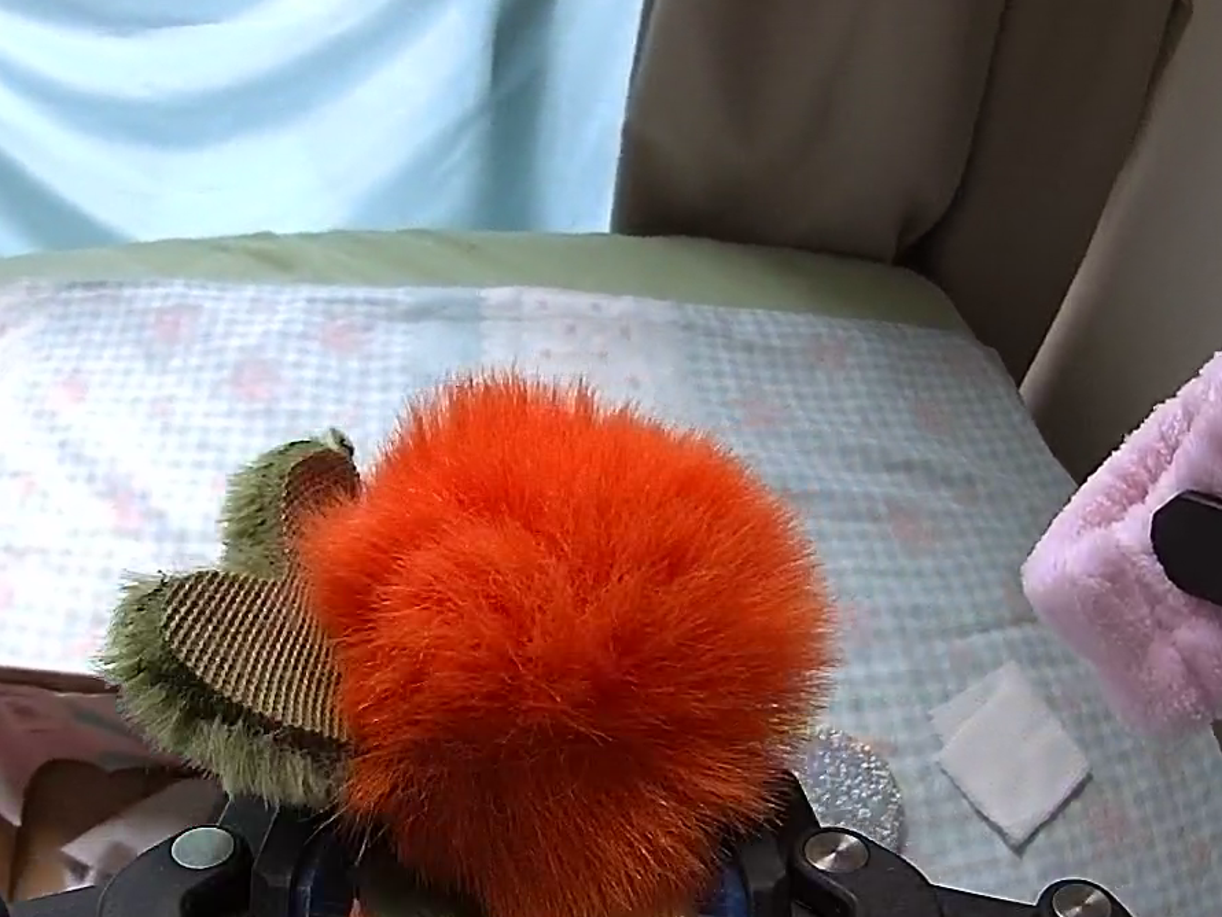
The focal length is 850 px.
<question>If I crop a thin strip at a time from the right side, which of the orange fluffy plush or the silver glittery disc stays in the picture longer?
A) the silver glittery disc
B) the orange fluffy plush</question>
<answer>B</answer>
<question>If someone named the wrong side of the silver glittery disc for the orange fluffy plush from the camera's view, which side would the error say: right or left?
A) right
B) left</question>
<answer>A</answer>
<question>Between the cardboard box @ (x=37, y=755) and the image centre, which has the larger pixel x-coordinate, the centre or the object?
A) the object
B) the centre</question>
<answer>B</answer>
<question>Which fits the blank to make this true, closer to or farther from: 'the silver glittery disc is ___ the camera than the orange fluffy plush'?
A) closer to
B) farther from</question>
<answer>B</answer>
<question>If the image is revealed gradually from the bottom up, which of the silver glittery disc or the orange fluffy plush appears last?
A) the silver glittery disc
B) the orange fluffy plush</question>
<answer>B</answer>
